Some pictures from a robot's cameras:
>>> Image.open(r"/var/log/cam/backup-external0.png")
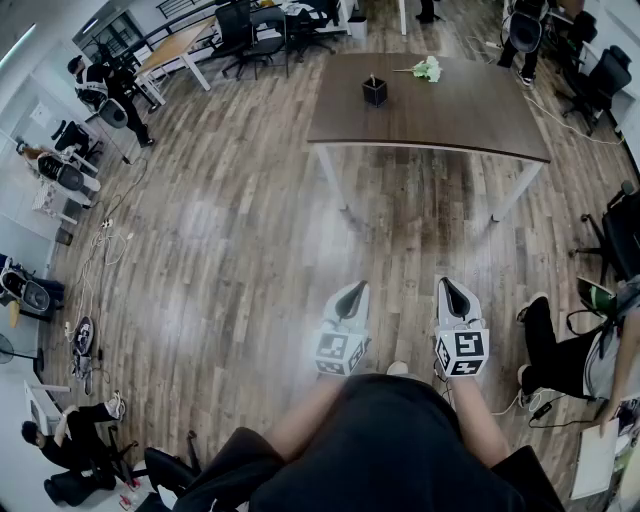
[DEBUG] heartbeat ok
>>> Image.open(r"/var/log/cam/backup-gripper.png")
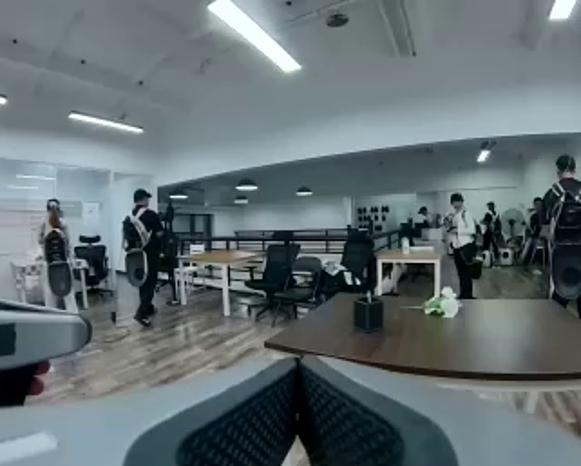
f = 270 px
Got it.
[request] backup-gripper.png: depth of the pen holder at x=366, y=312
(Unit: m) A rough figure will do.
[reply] Approximately 1.0 m
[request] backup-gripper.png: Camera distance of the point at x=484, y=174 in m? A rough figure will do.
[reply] Approximately 4.6 m
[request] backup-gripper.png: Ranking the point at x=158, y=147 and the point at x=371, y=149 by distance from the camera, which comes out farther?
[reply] The point at x=158, y=147
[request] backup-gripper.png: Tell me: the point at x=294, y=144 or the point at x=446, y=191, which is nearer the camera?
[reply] The point at x=294, y=144
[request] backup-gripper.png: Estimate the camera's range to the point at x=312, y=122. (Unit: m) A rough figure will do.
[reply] Approximately 3.8 m
